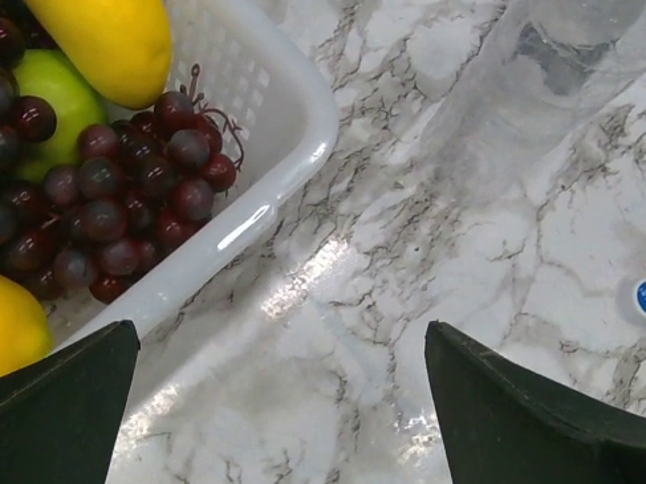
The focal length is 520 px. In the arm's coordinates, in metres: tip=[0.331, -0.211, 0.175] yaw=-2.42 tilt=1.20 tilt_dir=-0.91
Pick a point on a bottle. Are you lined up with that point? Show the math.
Bottle: pixel (602, 9)
Spot straight below the gripper: (251, 387)
Gap right in the image: about 0.120 m
Gap up in the image: about 0.122 m
Image right, in the arm's axes = (cos(yaw), sin(yaw)) = (cos(-2.42), sin(-2.42)) = (-0.751, -0.661)
Image up, in the arm's axes = (-sin(yaw), cos(yaw)) = (0.661, -0.751)
Move = gap right * image right + gap up * image up = 0.120 * (-0.751, -0.661) + 0.122 * (0.661, -0.751) = (-0.009, -0.171) m
Goal = tip + move = (0.331, -0.211) + (-0.009, -0.171) = (0.322, -0.382) m
Length of the move = sqrt((-0.009)^2 + (-0.171)^2) = 0.171 m
Lined up (within 0.02 m)? 0.171 >= 0.02, so no
